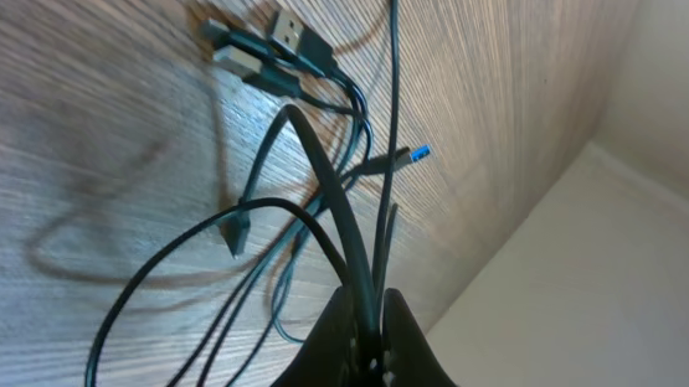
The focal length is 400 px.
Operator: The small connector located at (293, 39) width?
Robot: 15 mm
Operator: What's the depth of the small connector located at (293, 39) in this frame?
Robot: 153 mm
